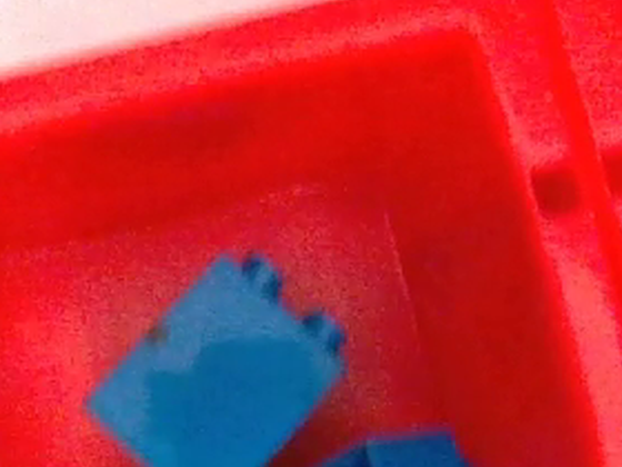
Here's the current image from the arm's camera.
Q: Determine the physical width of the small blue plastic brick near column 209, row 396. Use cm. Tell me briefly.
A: The small blue plastic brick near column 209, row 396 has a width of 3.7 cm.
